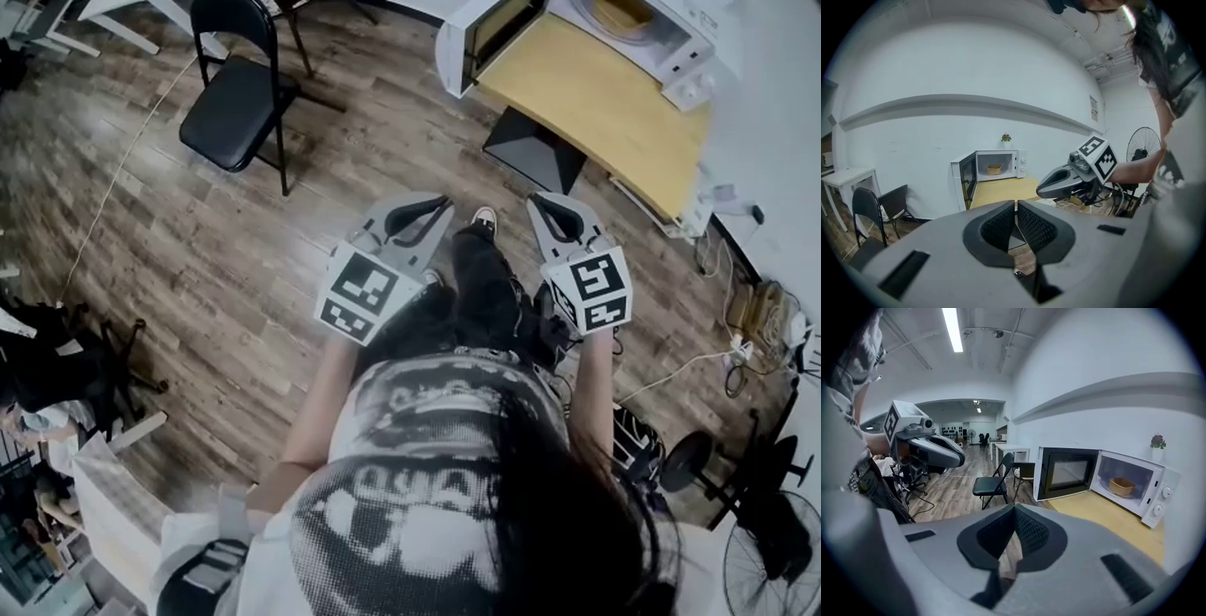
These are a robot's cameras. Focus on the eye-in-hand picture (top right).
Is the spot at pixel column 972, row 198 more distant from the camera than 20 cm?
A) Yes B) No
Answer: A)
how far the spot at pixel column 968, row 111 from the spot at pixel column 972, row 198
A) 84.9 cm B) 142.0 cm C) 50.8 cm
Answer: A)
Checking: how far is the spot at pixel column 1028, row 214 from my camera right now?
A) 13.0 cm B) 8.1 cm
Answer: B)
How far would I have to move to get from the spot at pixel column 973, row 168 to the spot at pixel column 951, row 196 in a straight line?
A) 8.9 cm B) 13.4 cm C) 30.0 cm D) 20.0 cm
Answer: C)
